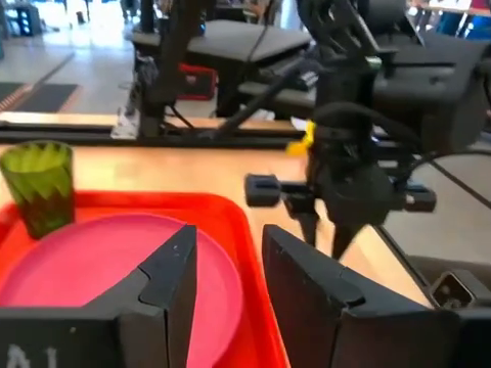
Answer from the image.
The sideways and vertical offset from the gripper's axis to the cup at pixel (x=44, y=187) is 19.6 centimetres left and 8.0 centimetres down.
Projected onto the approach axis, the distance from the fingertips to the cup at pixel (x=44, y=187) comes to 27.5 centimetres.
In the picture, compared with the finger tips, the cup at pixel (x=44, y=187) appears higher.
